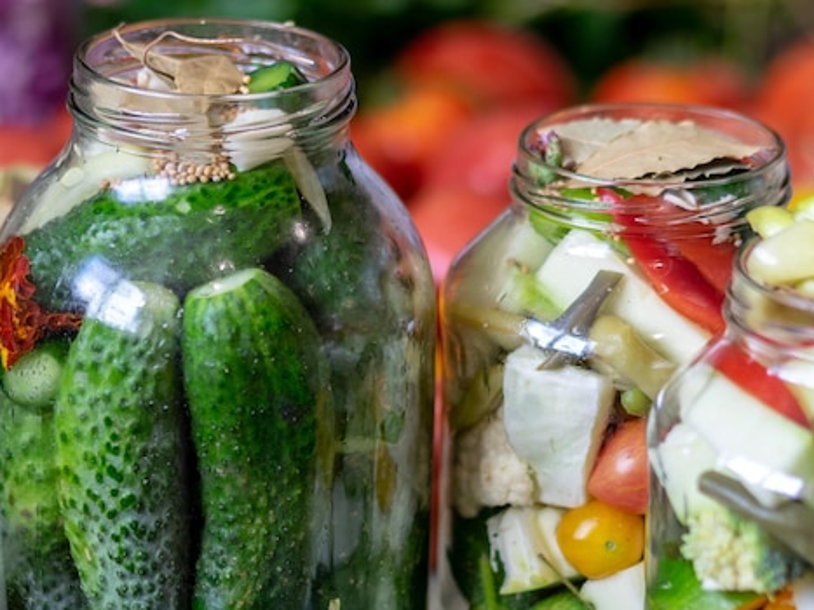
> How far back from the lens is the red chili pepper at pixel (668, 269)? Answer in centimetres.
Approximately 68 centimetres.
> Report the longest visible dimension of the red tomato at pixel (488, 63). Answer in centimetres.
It's about 8 centimetres long.
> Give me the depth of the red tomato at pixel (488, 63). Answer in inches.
46 inches from the camera.
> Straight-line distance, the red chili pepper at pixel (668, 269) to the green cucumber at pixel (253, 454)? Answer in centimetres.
Around 13 centimetres, point to point.
